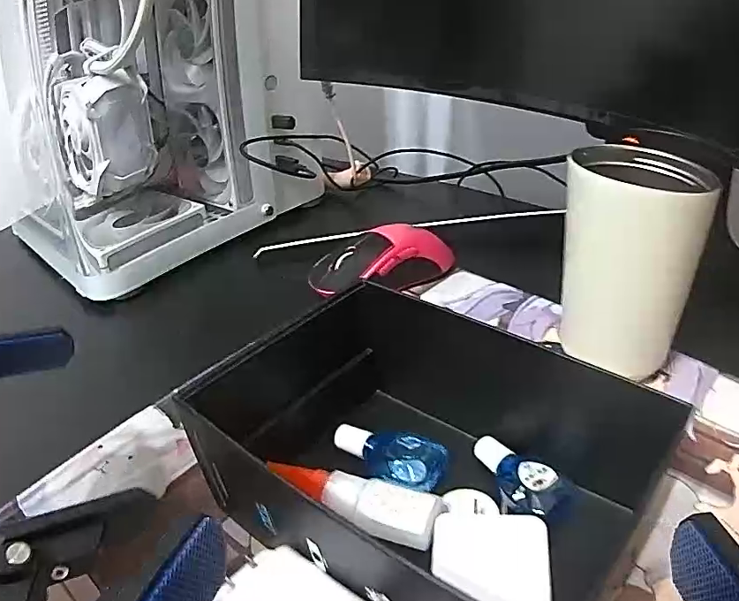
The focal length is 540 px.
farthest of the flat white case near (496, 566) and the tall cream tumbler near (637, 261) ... tall cream tumbler
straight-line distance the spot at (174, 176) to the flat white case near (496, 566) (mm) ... 556
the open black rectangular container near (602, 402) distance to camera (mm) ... 206
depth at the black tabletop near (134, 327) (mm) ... 410
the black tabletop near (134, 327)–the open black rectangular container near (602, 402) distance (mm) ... 353
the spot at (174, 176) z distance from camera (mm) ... 596
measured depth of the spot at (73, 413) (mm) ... 323
